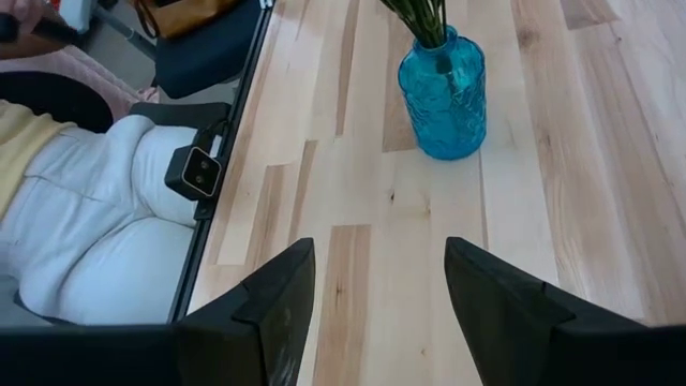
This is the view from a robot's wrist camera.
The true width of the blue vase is 5.8 centimeters.
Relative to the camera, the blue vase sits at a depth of 23.9 centimeters.
